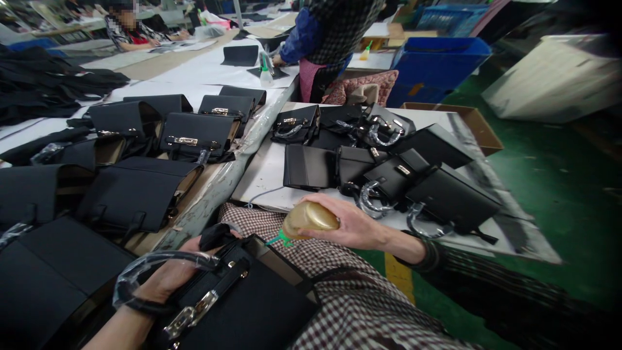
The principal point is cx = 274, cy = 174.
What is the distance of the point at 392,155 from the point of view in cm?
53.2

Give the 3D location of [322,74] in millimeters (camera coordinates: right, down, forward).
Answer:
(244, -669, 760)

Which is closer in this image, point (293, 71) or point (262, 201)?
point (262, 201)

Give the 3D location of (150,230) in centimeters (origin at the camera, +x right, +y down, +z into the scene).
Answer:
(-25.6, 15.2, 30.9)

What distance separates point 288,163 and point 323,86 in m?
0.746

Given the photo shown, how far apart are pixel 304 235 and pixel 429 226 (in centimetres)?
45.3

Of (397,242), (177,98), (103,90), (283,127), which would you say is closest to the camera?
(397,242)

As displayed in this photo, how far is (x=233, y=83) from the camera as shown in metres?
0.825

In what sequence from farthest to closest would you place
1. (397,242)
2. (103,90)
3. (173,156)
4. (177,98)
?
(103,90)
(177,98)
(173,156)
(397,242)

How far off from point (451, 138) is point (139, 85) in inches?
60.80

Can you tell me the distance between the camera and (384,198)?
1.529 feet

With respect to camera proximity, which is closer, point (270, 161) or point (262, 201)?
point (262, 201)

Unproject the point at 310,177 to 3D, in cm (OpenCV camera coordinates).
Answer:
(11.1, 1.1, 47.0)

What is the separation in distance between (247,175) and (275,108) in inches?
16.34

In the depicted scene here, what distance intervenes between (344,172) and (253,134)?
36.3 centimetres

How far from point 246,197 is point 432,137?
69.8 cm

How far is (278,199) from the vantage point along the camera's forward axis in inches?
19.74

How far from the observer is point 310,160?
501 millimetres

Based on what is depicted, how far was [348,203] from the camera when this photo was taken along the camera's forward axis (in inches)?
8.64

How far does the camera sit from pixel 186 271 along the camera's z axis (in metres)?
0.223

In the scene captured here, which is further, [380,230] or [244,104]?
[244,104]

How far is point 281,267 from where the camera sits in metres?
0.284

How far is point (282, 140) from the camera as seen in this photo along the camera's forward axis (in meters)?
0.638
